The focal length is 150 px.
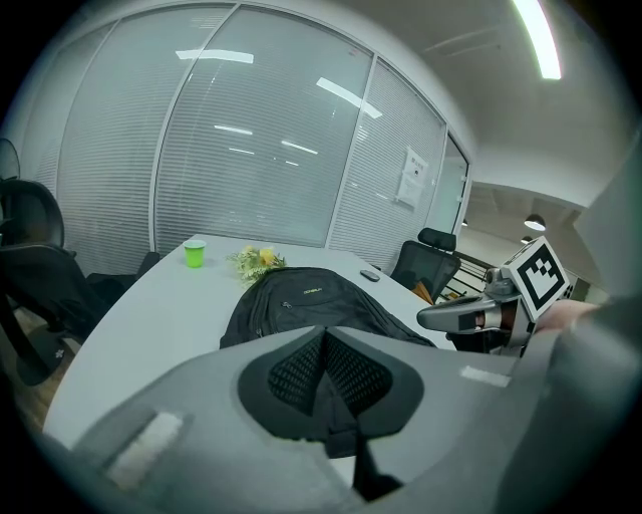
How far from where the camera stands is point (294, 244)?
952mm

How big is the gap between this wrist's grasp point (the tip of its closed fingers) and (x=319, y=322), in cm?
22.0

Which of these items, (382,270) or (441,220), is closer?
(382,270)

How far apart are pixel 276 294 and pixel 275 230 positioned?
609 millimetres

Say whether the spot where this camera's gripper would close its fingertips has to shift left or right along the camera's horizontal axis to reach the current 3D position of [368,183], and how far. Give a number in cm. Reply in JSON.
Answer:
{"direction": "right", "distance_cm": 32.4}

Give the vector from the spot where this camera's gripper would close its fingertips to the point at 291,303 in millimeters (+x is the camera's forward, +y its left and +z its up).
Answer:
(228, 79, -59)

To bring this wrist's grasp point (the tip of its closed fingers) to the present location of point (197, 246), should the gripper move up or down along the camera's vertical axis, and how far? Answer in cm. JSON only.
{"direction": "up", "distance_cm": 8.1}

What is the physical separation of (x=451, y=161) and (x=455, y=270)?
1.542 metres

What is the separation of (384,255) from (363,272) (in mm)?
717

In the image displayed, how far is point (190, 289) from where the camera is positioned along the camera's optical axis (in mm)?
309

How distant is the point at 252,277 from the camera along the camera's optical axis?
0.422 meters

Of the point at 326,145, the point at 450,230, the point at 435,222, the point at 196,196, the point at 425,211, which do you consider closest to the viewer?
the point at 196,196

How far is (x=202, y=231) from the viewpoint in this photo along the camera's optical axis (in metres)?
0.705

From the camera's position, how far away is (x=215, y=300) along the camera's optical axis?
1.011 feet

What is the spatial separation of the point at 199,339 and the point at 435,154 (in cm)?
206.3

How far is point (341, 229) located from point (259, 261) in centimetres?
71.5

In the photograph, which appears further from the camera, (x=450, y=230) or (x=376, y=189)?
(x=450, y=230)

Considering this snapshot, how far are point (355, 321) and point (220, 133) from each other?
1022 mm

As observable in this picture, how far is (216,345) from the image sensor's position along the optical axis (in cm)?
20.7

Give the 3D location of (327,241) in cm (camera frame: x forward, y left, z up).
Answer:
(102.5, -3.6, 9.5)

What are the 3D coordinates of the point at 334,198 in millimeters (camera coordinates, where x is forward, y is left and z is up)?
(942, -80, 369)

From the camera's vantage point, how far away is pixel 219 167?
0.633 m

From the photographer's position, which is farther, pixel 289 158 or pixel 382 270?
pixel 382 270

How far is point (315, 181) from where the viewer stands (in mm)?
858

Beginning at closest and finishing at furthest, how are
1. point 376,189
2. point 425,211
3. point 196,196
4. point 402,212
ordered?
point 196,196
point 376,189
point 402,212
point 425,211

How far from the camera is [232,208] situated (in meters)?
0.735

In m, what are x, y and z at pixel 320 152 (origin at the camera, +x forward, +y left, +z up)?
(0.804, 0.010, 0.618)
